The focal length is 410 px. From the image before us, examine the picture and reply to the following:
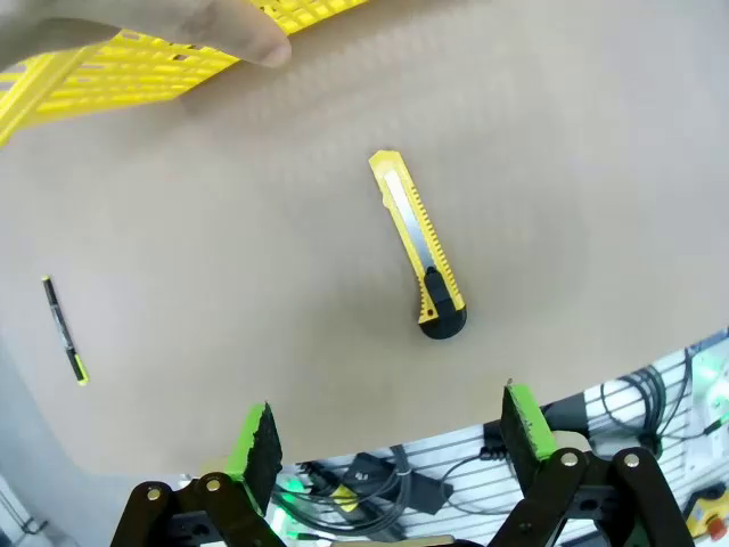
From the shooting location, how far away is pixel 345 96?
0.277 metres

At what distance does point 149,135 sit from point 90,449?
1.392 feet

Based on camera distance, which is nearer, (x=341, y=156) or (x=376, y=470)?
(x=341, y=156)

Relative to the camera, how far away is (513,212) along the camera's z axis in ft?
0.923

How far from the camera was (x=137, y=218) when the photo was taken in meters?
0.331

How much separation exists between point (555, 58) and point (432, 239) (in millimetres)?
164

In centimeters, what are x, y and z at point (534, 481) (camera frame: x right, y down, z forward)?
(4.1, 4.9, 8.5)

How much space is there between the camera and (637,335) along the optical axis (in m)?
0.289

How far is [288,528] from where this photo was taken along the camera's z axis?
1.772ft

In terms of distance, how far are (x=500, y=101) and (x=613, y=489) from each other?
0.836 ft

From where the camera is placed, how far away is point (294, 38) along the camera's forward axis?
269 mm

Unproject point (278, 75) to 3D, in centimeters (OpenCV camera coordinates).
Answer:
(-6.2, -15.0, 27.9)

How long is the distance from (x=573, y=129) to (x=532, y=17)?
88 millimetres

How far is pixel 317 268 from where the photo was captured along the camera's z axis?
31.7 cm

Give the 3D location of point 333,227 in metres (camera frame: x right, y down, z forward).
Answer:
(-0.021, -0.037, 0.305)

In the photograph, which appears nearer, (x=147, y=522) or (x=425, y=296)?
(x=147, y=522)

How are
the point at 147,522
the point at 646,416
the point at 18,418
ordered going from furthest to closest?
the point at 18,418, the point at 646,416, the point at 147,522

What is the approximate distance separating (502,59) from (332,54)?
12.2cm

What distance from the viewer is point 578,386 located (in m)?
0.309

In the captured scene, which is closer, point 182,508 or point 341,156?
point 182,508

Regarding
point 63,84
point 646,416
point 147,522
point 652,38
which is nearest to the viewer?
point 147,522

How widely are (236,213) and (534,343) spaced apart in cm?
25.8

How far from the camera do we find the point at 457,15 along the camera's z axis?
0.810ft
